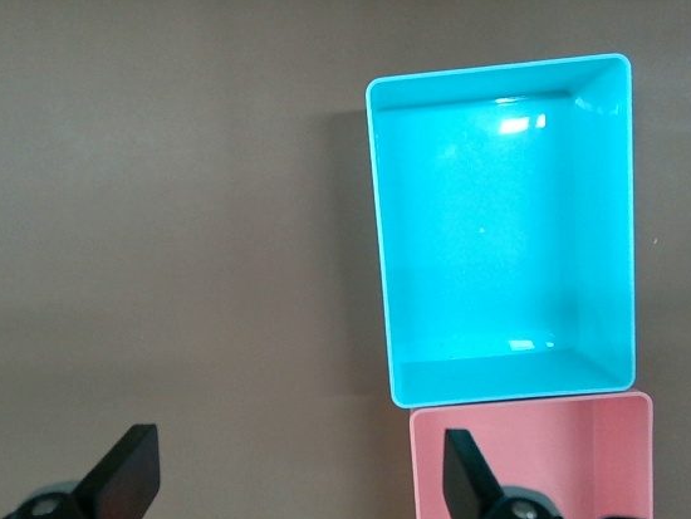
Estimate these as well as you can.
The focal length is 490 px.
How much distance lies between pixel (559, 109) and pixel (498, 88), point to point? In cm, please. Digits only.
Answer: 9
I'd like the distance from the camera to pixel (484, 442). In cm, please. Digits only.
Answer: 59
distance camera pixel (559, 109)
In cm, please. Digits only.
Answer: 53
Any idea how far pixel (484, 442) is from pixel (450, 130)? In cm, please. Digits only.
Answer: 37
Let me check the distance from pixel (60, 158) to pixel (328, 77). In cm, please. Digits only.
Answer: 32
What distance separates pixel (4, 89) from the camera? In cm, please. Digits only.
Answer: 54
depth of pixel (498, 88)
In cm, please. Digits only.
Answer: 49
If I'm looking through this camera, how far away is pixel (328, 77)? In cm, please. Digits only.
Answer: 54
